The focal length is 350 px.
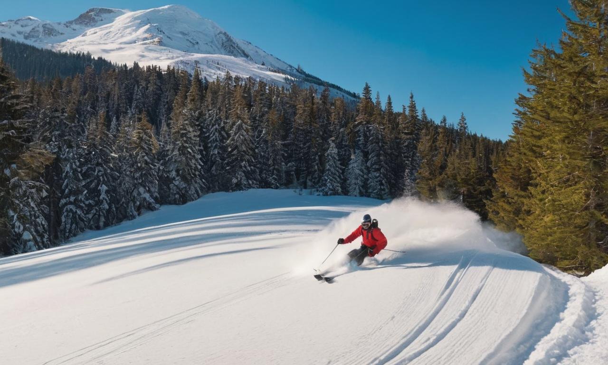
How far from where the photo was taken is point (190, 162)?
41.7m

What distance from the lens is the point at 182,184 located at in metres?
41.4

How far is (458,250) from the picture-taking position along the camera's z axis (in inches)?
319

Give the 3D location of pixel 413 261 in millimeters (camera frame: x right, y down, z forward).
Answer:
(2411, 1734, 7633)

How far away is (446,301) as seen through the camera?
5.31 meters

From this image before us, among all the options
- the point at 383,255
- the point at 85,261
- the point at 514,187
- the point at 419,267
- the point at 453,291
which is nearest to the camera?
the point at 453,291

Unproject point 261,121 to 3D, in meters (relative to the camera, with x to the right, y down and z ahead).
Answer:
(-6.72, -9.68, 55.66)

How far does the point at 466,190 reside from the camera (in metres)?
30.2

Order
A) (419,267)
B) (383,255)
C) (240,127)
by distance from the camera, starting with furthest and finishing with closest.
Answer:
(240,127) → (383,255) → (419,267)

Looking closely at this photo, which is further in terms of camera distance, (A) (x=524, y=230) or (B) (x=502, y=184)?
(B) (x=502, y=184)

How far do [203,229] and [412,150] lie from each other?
44.9 m

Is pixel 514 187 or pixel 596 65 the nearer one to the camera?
pixel 596 65

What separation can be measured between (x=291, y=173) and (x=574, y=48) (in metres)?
47.1

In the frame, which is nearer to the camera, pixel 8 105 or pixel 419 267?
pixel 419 267

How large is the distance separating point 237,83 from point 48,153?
52.7 meters

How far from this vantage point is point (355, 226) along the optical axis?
11.2 meters

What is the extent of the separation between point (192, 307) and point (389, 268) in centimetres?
400

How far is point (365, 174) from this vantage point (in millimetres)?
50062

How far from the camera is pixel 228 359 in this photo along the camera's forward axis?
3918mm

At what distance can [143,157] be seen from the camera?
122 feet

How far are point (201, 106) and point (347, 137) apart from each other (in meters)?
23.4

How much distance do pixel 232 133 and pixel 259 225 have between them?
2959cm

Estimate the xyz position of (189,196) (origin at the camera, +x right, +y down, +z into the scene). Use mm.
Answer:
(-13800, 1635, 42062)
